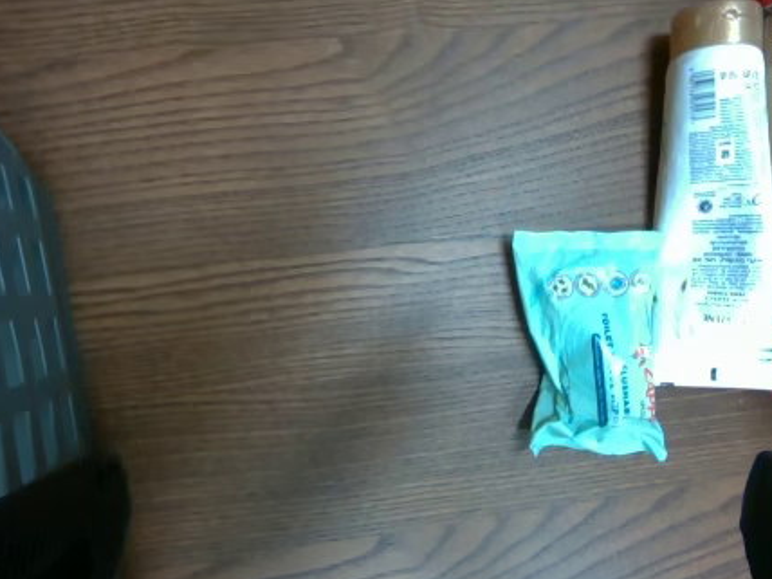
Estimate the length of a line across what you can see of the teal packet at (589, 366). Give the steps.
Real size ≈ 12.0 cm
Opposite edges: (586, 233), (592, 450)
Size in the image = √((592 − 586)² + (450 − 233)²) = 217 px
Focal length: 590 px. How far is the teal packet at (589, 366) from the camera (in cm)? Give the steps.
Distance from the camera = focal length × real size / size in the image = 590 × 12.0 / 217 = 32.6 cm
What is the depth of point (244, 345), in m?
0.326
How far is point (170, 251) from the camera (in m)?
0.323
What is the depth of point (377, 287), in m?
0.335
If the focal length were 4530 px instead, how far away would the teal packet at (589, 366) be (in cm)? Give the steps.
Distance from the camera = focal length × real size / size in the image = 4530 × 12.0 / 217 = 250.5 cm
